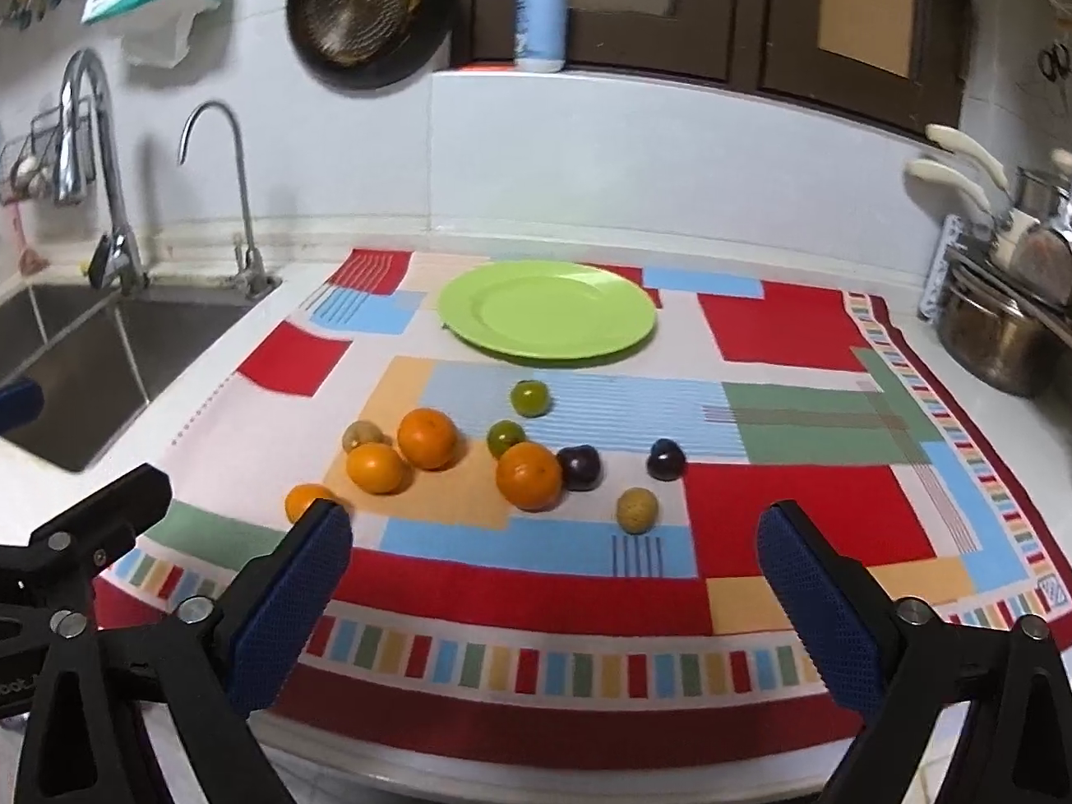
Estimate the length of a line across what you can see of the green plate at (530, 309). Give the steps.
True span: about 21.8 cm
Edges: (438, 310), (654, 310)
Span in pixels = 654 - 438 = 216 px
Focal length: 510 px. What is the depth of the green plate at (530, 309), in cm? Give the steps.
Depth = focal length * true span / span in pixels = 510 * 21.8 / 216 = 51.5 cm
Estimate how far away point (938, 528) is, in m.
0.28
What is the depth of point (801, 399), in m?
0.42
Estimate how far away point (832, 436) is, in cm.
37.8
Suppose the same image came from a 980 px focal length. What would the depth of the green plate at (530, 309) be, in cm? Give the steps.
Depth = focal length * true span / span in pixels = 980 * 21.8 / 216 = 98.9 cm
